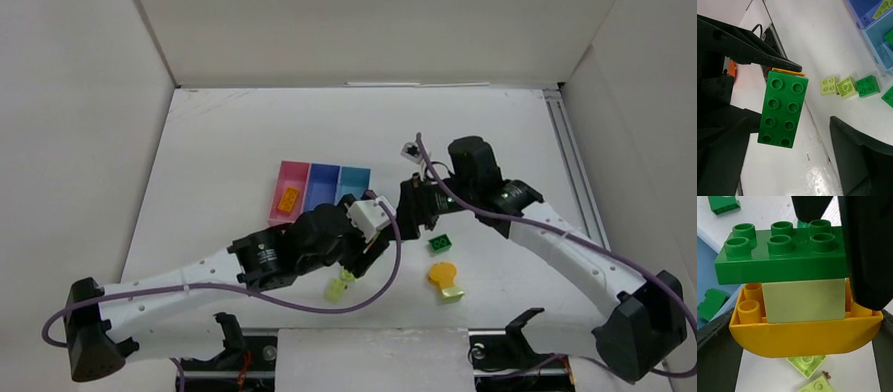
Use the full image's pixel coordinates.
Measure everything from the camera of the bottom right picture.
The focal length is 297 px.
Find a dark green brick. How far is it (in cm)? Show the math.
Position in the image: (712, 302)
Opposite edges: (700, 317), (721, 290)
Size in the image = √((721 − 700)² + (317 − 290)²) = 34 px
Real size ≈ 3.5 cm
Distance = focal length × real size / size in the image = 297 × 3.5 / 34 = 30.6 cm
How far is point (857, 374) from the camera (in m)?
0.321
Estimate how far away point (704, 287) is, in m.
0.344
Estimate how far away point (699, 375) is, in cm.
9.3
